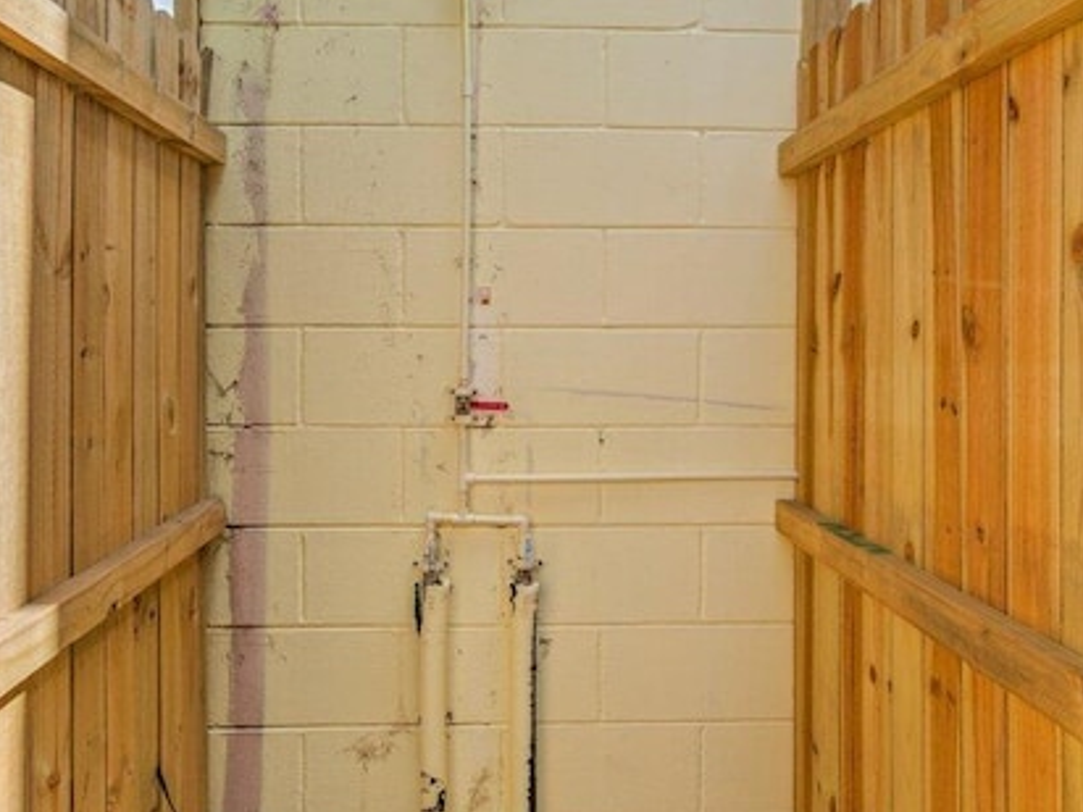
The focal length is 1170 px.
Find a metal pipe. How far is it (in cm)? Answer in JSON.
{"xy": [621, 476], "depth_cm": 239.7}
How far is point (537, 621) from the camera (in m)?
2.39
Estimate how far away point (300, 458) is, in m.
2.38
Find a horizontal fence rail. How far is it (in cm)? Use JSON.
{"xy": [1026, 660], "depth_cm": 145.9}
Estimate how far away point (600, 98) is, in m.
2.42
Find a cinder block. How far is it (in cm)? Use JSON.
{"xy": [308, 676], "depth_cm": 237.1}
